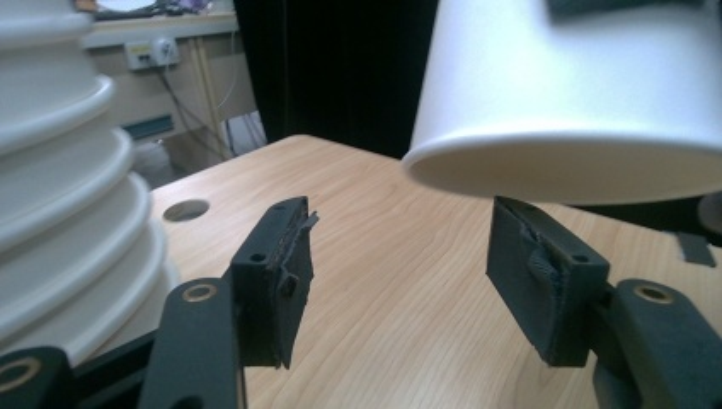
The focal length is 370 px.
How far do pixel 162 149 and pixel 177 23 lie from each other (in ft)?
3.430

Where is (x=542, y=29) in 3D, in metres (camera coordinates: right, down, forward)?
(0.044, -0.042, 0.089)

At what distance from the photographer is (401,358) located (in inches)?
9.54

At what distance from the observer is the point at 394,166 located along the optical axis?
501 millimetres

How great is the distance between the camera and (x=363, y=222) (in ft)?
1.266

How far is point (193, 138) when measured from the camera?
5.550 ft

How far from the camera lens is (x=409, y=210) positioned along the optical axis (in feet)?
1.320

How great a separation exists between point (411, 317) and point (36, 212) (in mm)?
244

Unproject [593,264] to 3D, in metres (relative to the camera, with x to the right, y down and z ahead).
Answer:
(0.044, 0.011, 0.069)

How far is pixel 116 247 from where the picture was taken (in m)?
0.078

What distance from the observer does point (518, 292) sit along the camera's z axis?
0.294ft

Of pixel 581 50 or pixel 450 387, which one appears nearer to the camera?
pixel 581 50

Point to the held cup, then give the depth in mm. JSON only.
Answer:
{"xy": [578, 94], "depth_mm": 83}

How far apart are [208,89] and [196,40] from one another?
0.617 ft

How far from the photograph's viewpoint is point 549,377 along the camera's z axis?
227 mm

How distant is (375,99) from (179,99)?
0.785 metres

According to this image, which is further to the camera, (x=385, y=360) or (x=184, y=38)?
(x=184, y=38)

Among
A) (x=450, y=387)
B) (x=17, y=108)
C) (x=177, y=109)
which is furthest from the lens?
(x=177, y=109)
